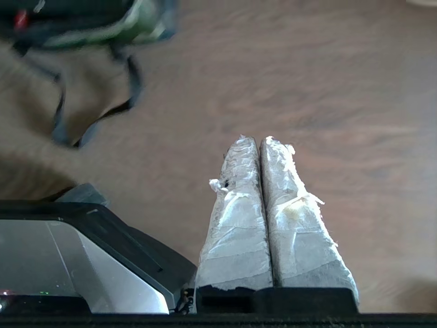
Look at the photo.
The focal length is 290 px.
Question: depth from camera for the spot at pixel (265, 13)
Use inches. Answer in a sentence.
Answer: The depth at the spot at pixel (265, 13) is 20.8 inches.

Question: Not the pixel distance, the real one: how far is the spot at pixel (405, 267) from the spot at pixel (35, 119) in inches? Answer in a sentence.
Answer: The straight-line distance between the spot at pixel (405, 267) and the spot at pixel (35, 119) is 31.4 inches.

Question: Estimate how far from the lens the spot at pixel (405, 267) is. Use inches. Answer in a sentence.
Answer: The estimated depth of the spot at pixel (405, 267) from the camera is 22.4 inches.

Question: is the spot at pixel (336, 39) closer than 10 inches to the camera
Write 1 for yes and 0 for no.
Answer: 0

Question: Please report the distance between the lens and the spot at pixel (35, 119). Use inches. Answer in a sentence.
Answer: The camera is separated from the spot at pixel (35, 119) by 23.6 inches.

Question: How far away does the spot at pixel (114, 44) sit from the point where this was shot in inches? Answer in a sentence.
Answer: The image puts the spot at pixel (114, 44) at a depth of 17.8 inches.

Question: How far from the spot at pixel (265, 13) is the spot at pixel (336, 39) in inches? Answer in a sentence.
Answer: The 3D distance between the spot at pixel (336, 39) and the spot at pixel (265, 13) comes to 5.4 inches.

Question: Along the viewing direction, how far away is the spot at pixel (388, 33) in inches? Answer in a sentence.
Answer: Looking through the camera, the spot at pixel (388, 33) is about 20.0 inches away.

